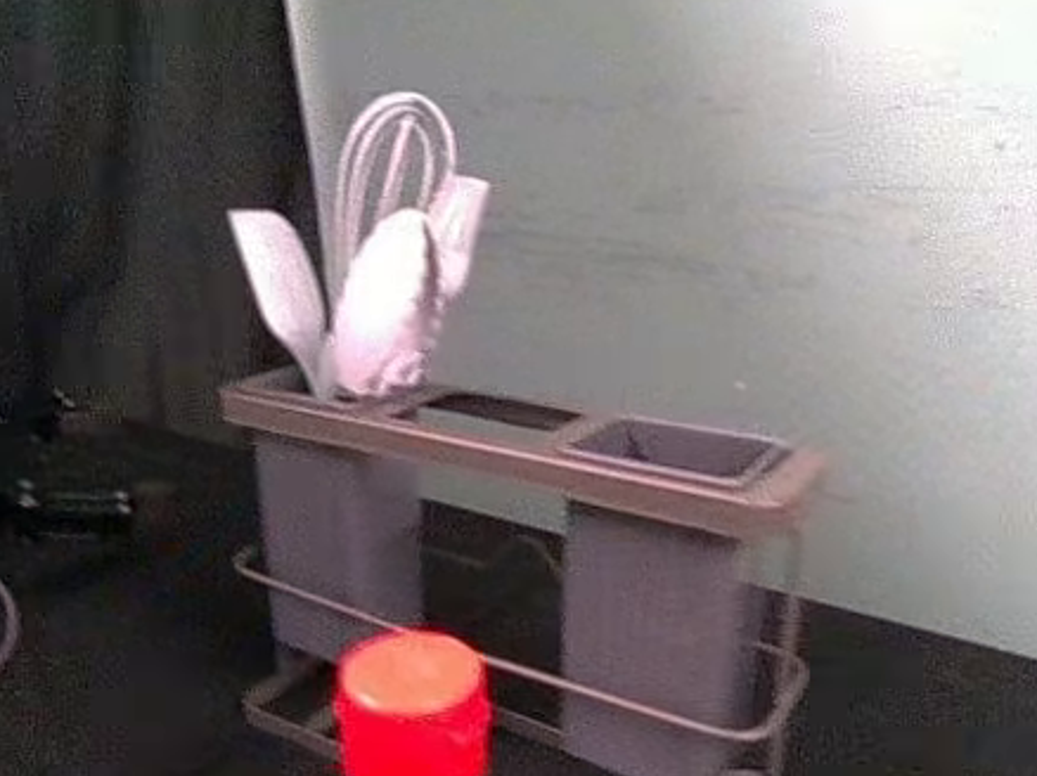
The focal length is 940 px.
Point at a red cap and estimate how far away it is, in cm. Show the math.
Pixel: (413, 692)
Edges: (339, 720), (488, 720)
Apparent span = 488 - 339 = 149 px
True span ≈ 3.0 cm
Distance from the camera = focal length × true span / apparent span = 940 × 3.0 / 149 = 18.9 cm
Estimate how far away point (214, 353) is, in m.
1.05
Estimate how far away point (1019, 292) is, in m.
0.71
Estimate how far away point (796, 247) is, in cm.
78.9
